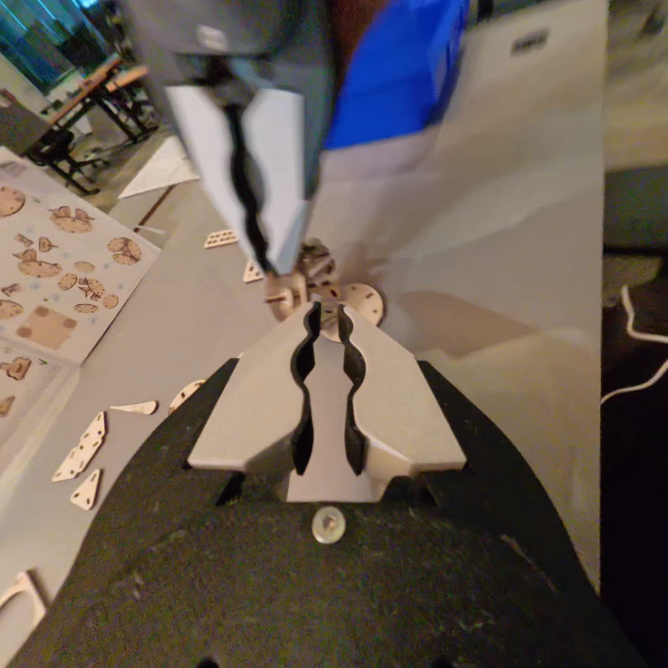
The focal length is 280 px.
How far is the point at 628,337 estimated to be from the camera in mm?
156

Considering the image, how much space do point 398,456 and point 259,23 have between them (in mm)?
145

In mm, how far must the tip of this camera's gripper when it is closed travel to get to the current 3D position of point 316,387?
73

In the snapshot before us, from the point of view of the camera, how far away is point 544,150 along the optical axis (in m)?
0.227

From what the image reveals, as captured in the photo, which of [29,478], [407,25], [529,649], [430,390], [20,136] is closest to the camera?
[529,649]

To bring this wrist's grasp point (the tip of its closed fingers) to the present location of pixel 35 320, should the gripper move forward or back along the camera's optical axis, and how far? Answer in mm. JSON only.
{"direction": "forward", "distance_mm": 149}

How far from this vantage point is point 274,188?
13.8 cm

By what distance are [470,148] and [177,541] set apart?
336mm

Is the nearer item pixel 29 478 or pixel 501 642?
pixel 501 642

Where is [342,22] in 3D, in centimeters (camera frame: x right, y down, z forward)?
(0.3, -11.8, 10.6)

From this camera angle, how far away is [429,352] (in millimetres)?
183

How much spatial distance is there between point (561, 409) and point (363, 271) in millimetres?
160

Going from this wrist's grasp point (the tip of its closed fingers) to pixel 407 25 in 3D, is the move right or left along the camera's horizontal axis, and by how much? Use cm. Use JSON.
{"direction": "right", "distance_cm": 5.9}

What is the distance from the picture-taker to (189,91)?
12.4 cm

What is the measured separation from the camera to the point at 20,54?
3554mm

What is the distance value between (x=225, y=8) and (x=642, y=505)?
10.04 inches

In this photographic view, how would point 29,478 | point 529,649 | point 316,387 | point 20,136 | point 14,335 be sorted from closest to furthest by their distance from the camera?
point 529,649 → point 316,387 → point 29,478 → point 14,335 → point 20,136

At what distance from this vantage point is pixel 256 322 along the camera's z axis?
0.840 feet

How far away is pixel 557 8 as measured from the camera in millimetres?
317

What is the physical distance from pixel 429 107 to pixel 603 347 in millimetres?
282

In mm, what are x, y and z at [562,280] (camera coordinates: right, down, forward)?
(142, -33, 174)

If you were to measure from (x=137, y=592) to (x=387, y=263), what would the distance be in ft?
0.744

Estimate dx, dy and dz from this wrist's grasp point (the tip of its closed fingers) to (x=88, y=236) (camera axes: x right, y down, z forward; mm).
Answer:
(-300, -104, 189)

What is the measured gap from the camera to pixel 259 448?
2.63 inches

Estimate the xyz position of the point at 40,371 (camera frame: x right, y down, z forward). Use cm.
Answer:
(-31.3, 4.0, 29.9)

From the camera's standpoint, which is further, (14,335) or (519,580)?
(14,335)
